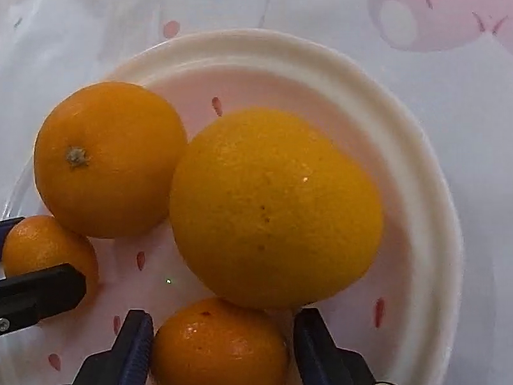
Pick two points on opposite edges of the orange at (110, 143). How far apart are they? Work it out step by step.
Actual size ~ 5.9 cm
Edge pixels: (85, 235), (127, 83)
Apparent size = sqrt((127 - 85)**2 + (235 - 83)**2) = 158 px
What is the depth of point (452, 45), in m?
0.121
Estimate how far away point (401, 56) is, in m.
0.130
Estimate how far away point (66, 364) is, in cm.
16.2
